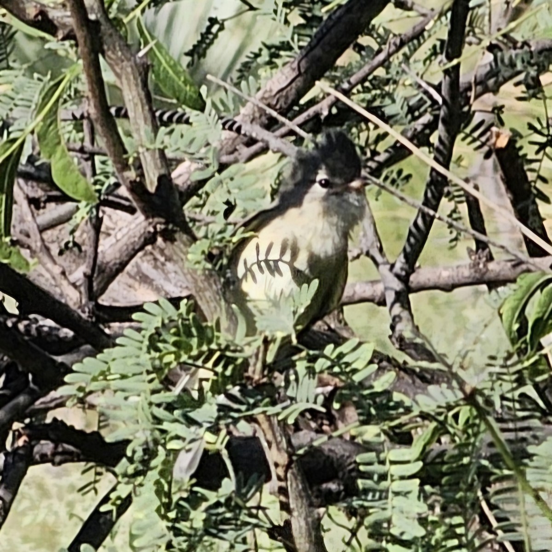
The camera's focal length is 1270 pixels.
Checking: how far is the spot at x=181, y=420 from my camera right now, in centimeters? 27.7 cm
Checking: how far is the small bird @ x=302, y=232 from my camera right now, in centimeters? 42.7 cm
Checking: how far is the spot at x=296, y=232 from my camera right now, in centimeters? 42.6 cm
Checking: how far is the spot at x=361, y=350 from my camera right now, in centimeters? 28.1 cm
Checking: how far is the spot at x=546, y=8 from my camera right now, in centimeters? 34.5 cm
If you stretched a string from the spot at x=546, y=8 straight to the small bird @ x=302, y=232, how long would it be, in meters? 0.120 m
